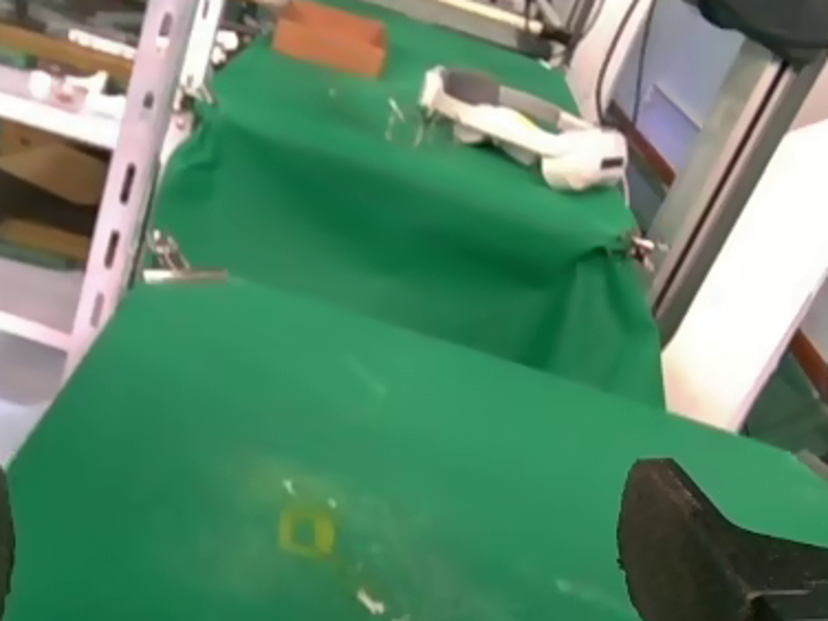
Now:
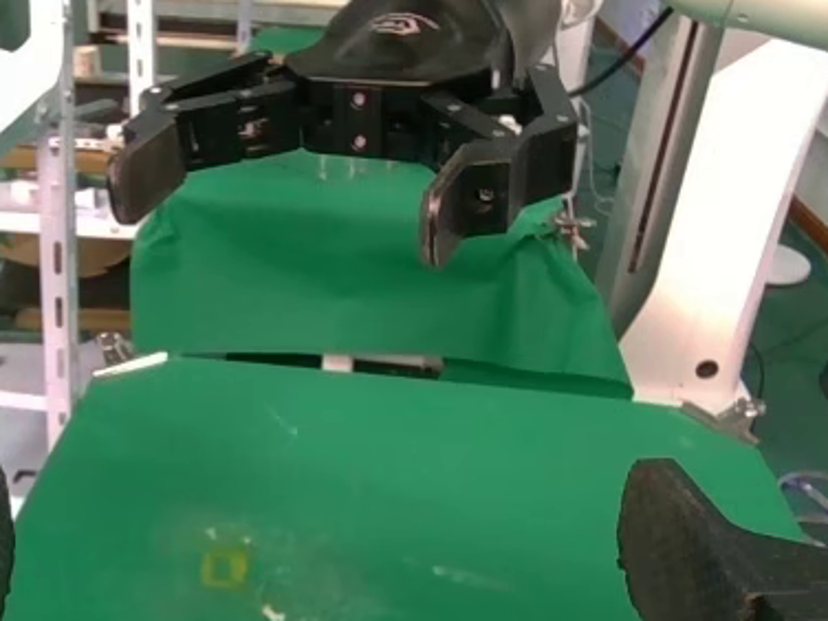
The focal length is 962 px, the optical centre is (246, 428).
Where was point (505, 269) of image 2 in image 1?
[562, 279]
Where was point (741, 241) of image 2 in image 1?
[769, 311]
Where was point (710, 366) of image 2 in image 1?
hidden
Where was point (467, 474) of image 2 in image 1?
[581, 479]
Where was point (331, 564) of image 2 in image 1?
[437, 553]
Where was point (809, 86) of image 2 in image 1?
out of view
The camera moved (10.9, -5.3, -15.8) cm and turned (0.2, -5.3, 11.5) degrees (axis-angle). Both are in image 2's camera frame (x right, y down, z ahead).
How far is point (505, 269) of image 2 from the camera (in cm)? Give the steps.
Match in image 1: (562, 279)
Lens distortion: small
With the camera's turn undone = (562, 279) rotated by (-0.2, 5.3, -11.5) degrees = (626, 206)
Disparity in x = 626 - 505 = 121 px
Pixels from centre = 626 - 246 = 380 px
Depth = (focal length * move right - pixels from centre * move ahead) / disparity = (962 * 10.9 - 380 * (-15.8)) / 121 = (10485.8 - (-6004)) / 121 = 16489.8 / 121 = 136.3 cm
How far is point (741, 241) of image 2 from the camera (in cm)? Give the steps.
Match in image 1: (769, 311)
Lens distortion: small
With the camera's turn undone = (769, 311) rotated by (-0.2, 5.3, -11.5) degrees = (853, 191)
Disparity in x = 853 - 741 = 112 px
Pixels from centre = 853 - 246 = 607 px
Depth = (focal length * move right - pixels from centre * move ahead) / disparity = (962 * 10.9 - 607 * (-15.8)) / 112 = (10485.8 - (-9590.6)) / 112 = 20076.4 / 112 = 179.3 cm
